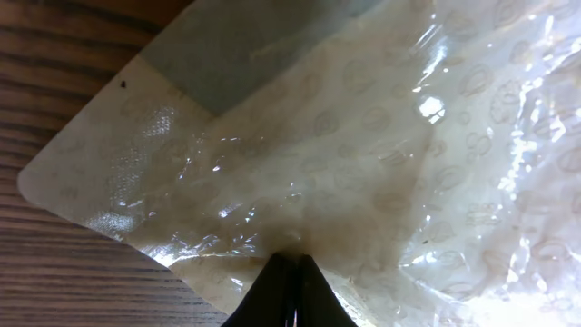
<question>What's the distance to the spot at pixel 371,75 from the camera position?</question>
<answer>70mm</answer>
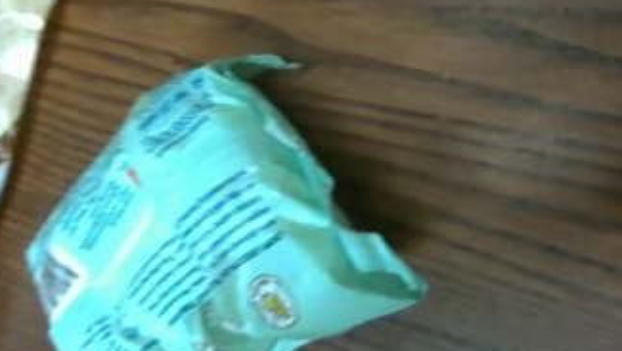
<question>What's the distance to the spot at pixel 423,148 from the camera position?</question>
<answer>145mm</answer>
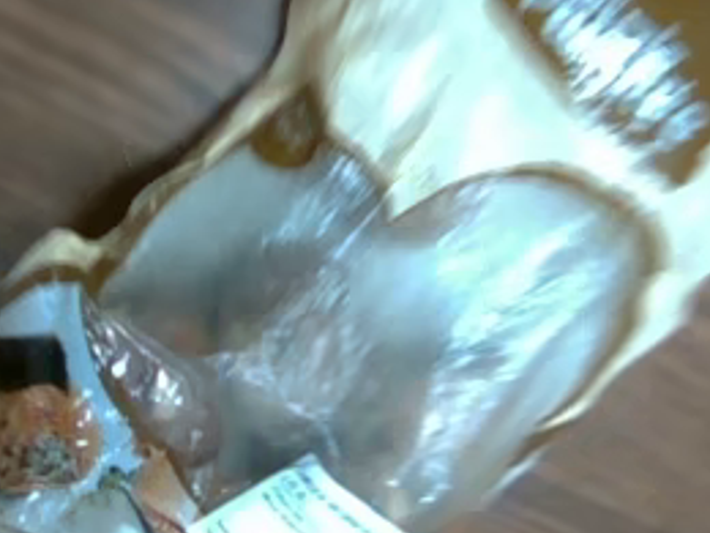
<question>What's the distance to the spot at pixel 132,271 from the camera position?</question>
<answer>198mm</answer>
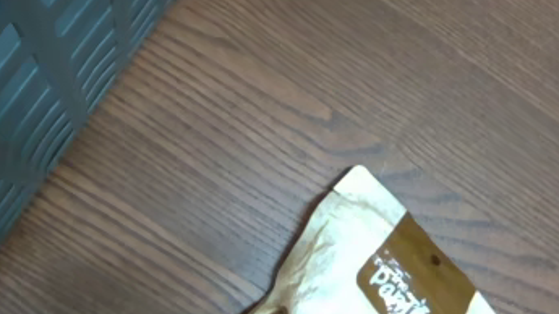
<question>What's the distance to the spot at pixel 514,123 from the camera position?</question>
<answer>371mm</answer>
